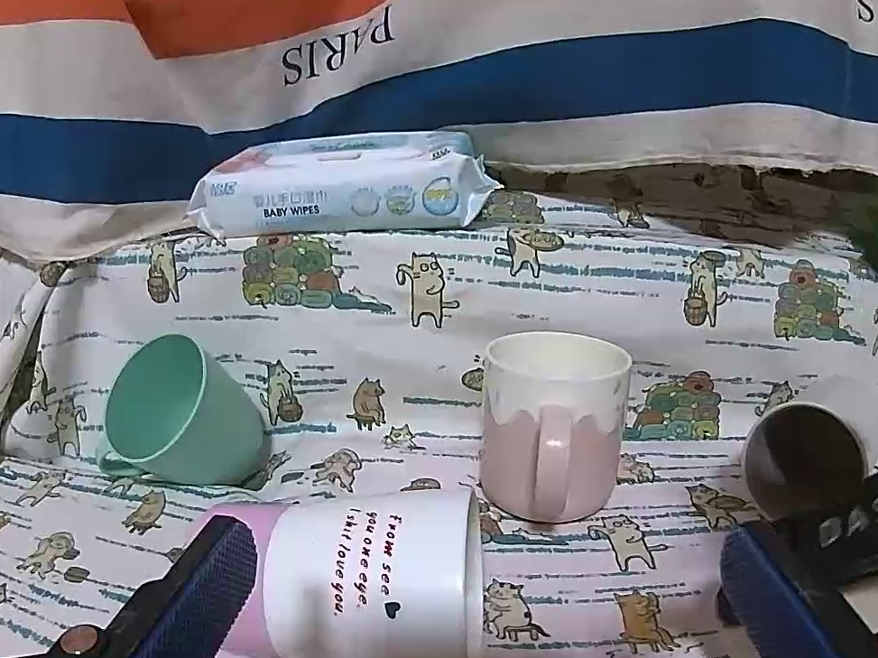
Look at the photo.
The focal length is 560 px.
Can you estimate how wide the pink-and-white mug located at 555,391 actually is? A rough figure will do.
8 centimeters.

Depth to the pink-and-white mug located at 555,391, please. A rough figure will do.
27 centimeters.

Find the real distance, not the image one, between the pink-and-white mug located at 555,391 and the green cup located at 198,440. A rough figure will do.
21 centimeters.

